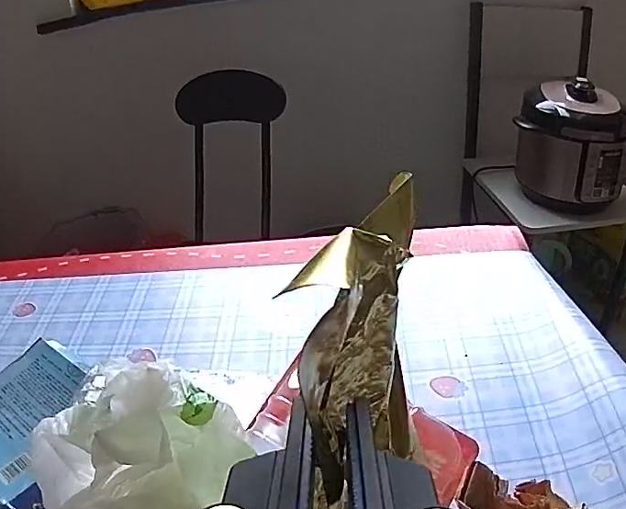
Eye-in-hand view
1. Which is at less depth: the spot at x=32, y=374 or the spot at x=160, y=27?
spot at x=32, y=374
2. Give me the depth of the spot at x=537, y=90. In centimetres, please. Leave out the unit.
120.2
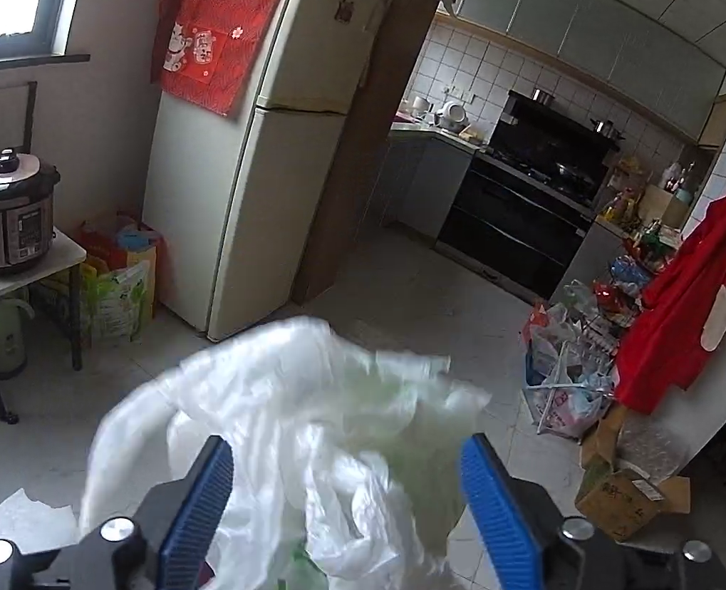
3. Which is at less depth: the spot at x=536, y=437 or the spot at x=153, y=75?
spot at x=153, y=75
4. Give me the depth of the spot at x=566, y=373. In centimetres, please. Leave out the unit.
178.3
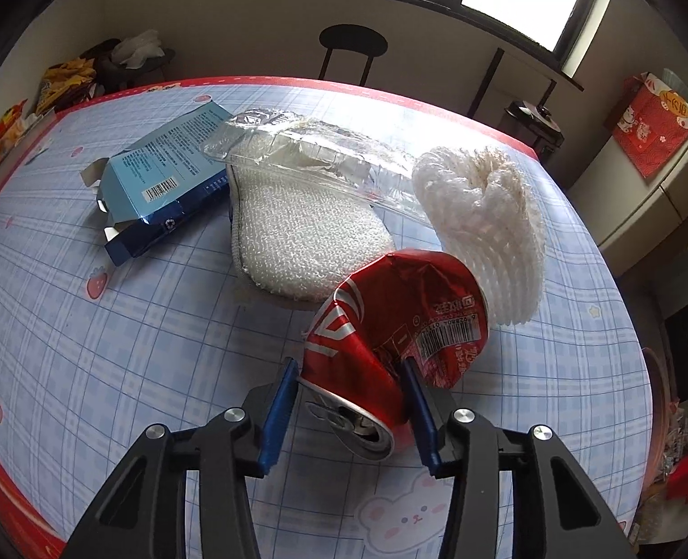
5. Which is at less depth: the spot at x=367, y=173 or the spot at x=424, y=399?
spot at x=424, y=399
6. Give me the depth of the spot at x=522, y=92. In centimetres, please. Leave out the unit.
88.8
